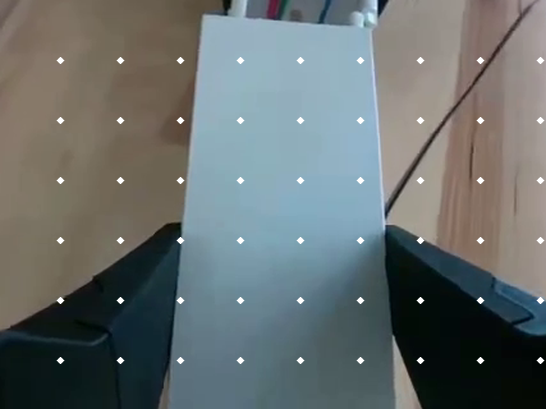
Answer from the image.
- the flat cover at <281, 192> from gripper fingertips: 23mm.
